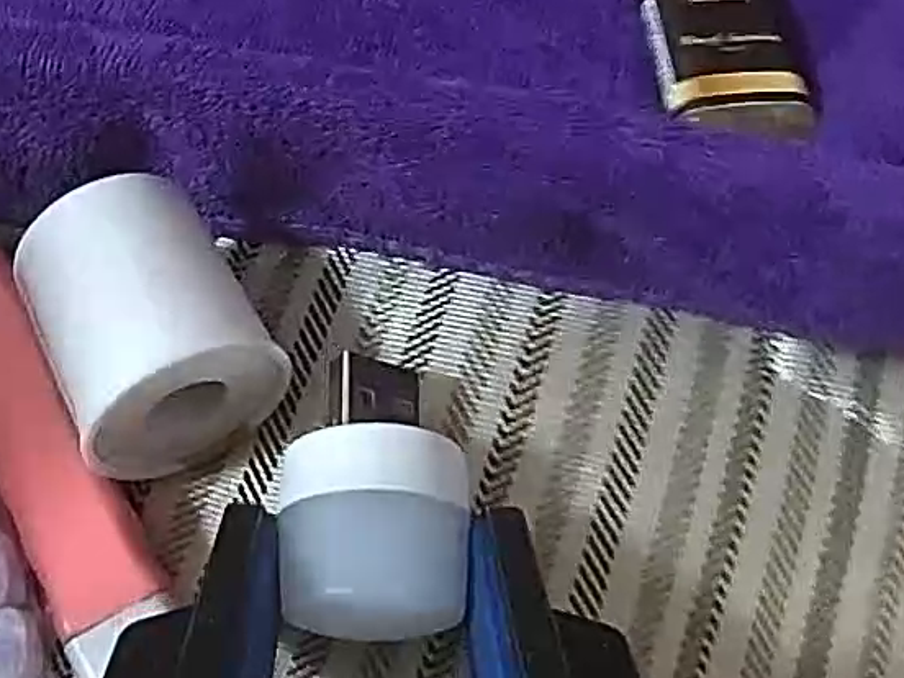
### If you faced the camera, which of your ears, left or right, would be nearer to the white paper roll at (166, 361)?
Right.

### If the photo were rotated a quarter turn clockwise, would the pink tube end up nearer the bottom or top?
Top.

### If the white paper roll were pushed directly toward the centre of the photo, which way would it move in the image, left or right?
Right.

